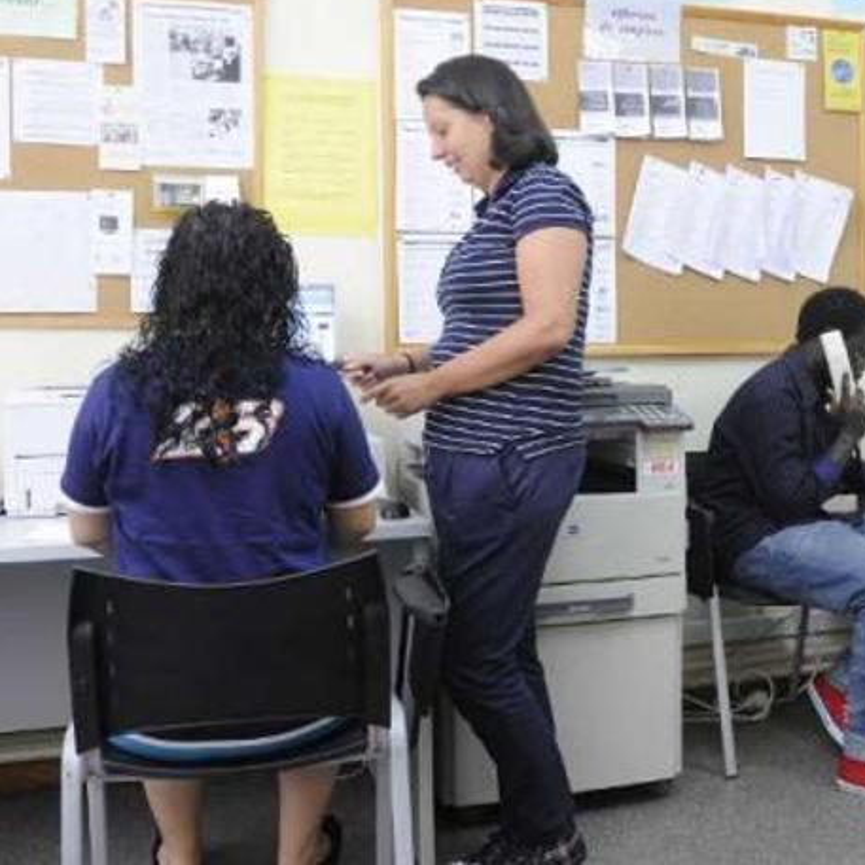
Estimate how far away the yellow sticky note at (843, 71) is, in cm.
320.7
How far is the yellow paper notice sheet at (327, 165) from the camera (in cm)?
273.0
